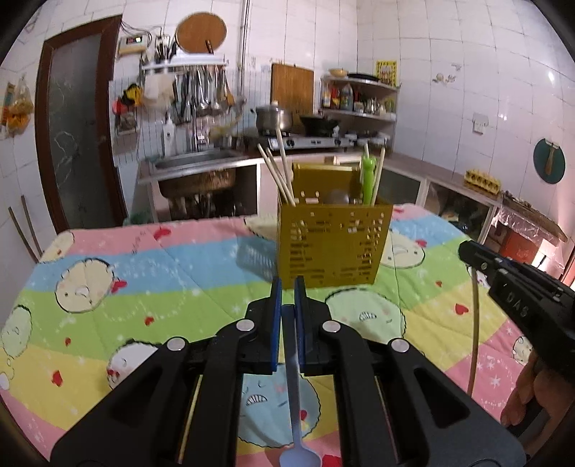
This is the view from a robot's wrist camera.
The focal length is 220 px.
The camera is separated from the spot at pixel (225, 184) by 1.16 meters.
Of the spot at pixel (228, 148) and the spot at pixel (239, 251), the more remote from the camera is the spot at pixel (228, 148).
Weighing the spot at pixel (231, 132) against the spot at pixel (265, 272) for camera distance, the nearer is the spot at pixel (265, 272).
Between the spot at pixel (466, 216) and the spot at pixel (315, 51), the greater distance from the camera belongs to the spot at pixel (315, 51).
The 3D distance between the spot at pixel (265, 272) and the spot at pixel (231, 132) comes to 1.42 meters.
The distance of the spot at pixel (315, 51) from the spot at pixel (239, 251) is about 2.08 meters.
